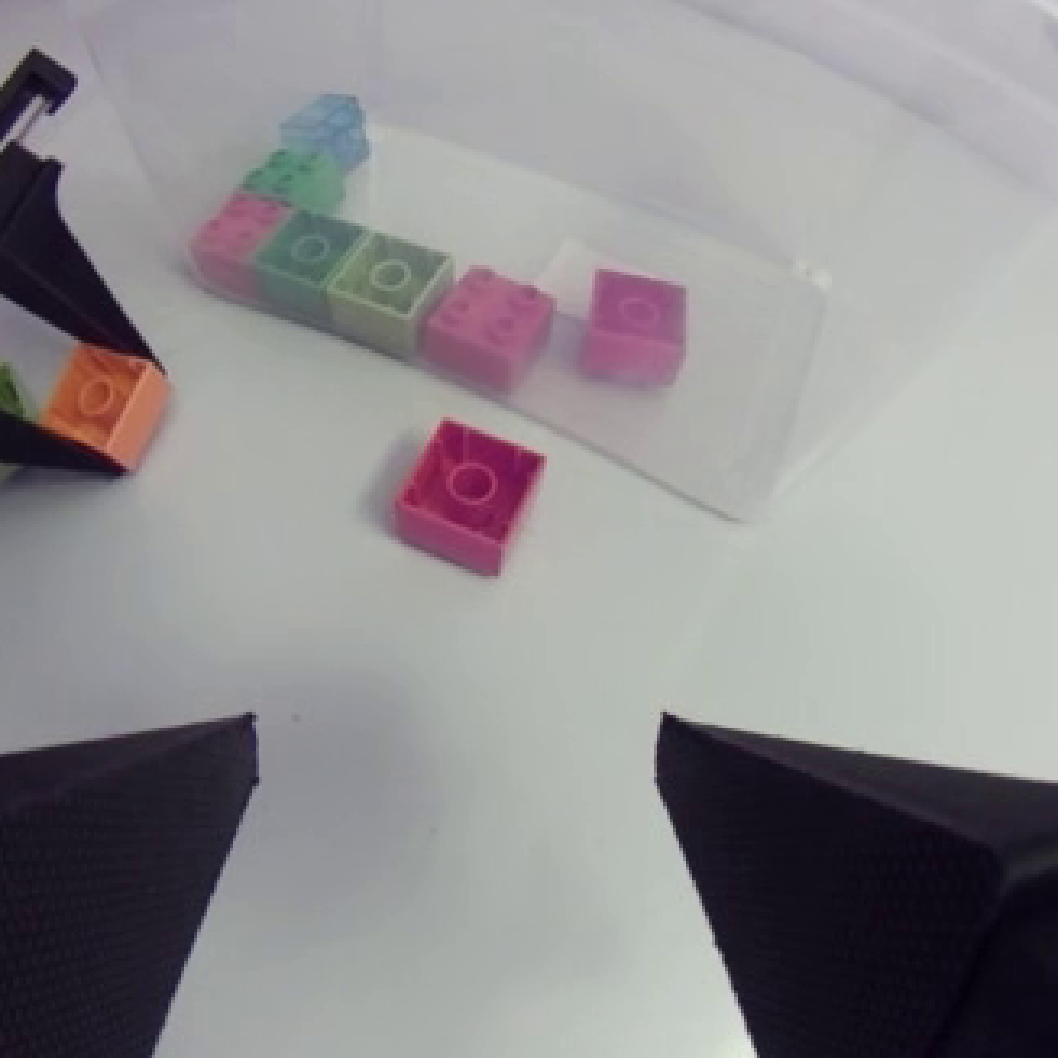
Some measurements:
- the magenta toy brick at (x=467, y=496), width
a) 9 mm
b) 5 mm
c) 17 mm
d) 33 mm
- d)
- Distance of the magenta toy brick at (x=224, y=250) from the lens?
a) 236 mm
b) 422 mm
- a)
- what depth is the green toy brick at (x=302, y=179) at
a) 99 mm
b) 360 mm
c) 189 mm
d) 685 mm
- c)
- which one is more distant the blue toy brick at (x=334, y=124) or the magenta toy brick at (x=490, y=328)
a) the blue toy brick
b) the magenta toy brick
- b)
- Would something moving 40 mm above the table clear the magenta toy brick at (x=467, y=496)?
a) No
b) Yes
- b)
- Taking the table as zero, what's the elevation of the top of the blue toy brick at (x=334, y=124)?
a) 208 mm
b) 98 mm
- b)
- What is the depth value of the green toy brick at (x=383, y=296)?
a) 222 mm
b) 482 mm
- a)
